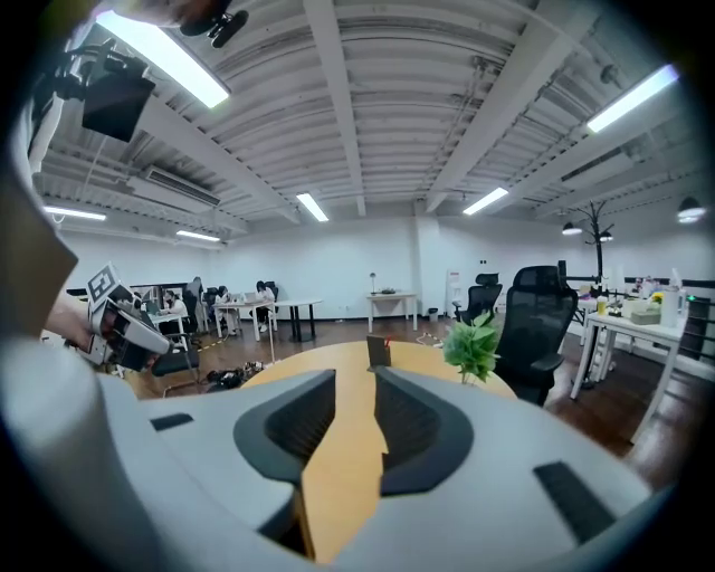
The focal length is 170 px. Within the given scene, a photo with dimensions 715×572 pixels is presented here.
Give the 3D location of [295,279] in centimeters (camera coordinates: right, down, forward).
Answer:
(-163.8, -13.1, 445.1)

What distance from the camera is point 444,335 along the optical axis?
9.074 ft

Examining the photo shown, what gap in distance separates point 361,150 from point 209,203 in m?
2.81

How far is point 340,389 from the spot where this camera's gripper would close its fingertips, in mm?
565

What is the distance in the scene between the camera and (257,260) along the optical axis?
14.893 ft

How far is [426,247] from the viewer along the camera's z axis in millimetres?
3864

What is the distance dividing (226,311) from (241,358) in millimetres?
1718

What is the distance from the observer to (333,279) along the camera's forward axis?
434.8 centimetres

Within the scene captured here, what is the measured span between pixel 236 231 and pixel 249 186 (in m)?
3.09

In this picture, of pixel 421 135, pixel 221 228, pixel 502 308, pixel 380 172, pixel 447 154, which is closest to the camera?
pixel 421 135

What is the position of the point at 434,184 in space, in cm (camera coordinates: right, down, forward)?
(165.9, -210.8, 305.6)

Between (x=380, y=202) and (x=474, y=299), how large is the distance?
3282 mm

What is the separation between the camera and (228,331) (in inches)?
136.50

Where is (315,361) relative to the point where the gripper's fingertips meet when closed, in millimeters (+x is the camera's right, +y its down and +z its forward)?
(-195, 338, 694)

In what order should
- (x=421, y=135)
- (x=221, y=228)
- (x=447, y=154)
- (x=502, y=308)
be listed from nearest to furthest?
(x=421, y=135), (x=447, y=154), (x=502, y=308), (x=221, y=228)

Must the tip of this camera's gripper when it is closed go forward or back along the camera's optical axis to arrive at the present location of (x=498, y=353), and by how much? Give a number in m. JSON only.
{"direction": "forward", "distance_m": 0.825}

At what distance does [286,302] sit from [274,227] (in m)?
2.52

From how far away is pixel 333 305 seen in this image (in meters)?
4.38

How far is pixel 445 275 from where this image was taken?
3949 mm

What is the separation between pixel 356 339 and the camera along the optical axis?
307.1cm

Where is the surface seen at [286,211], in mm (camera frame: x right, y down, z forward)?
(-1578, -1676, 3527)

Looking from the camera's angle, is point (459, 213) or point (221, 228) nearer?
point (459, 213)

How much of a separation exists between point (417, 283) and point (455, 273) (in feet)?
3.23

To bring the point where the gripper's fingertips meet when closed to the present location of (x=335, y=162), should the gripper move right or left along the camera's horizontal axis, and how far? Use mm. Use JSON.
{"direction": "left", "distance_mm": 313}

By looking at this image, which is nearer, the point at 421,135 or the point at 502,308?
the point at 421,135

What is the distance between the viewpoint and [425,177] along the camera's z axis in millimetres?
2860

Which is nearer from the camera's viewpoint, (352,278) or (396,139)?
(396,139)
